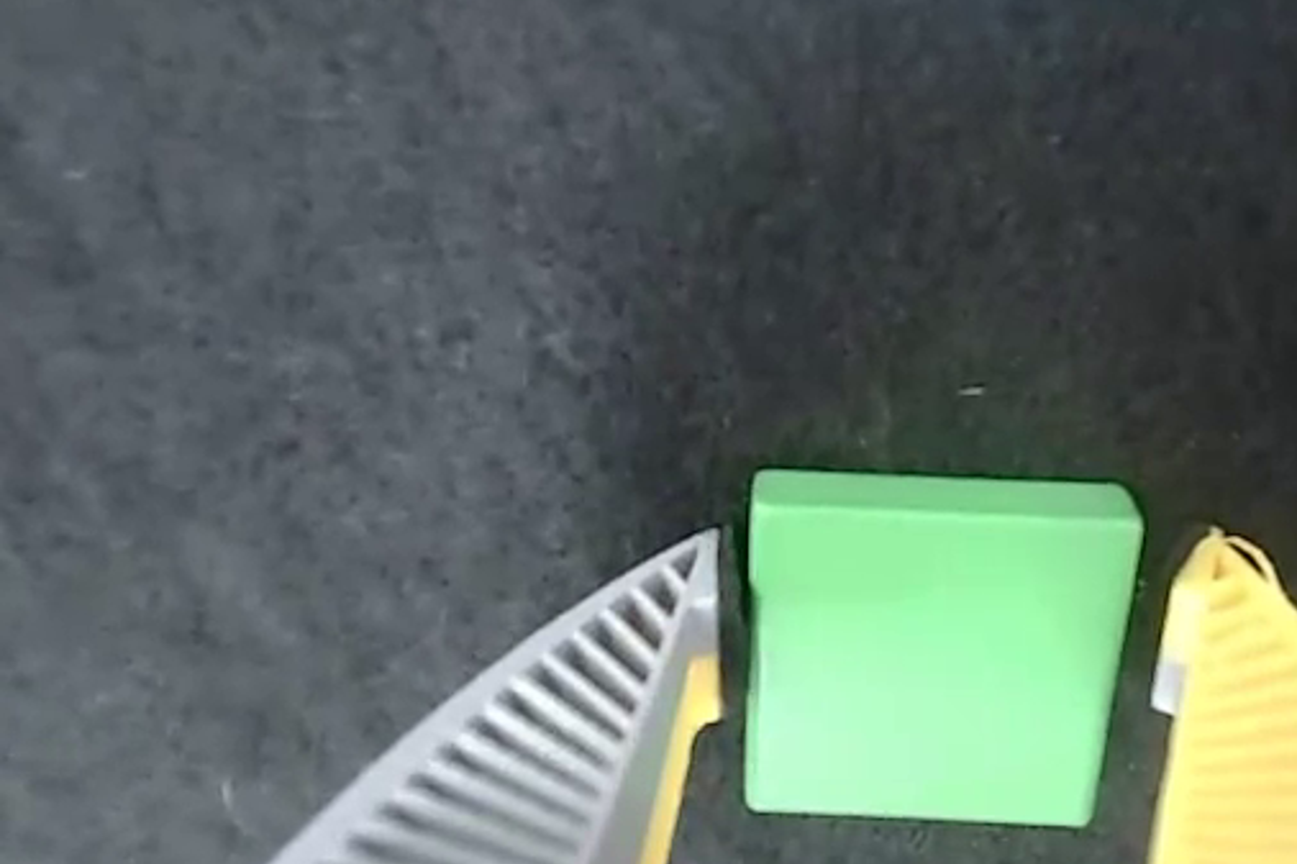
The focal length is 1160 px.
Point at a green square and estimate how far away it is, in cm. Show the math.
Location: (936, 644)
Edges: (752, 642), (1121, 655)
Span in the image = sqrt((1121 - 752)^2 + (655 - 642)^2) = 369 px
Real span ≈ 3.3 cm
Distance = focal length * real span / span in the image = 1160 * 3.3 / 369 = 10.4 cm
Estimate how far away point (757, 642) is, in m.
0.106
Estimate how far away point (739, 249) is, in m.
0.101
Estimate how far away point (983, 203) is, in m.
0.098
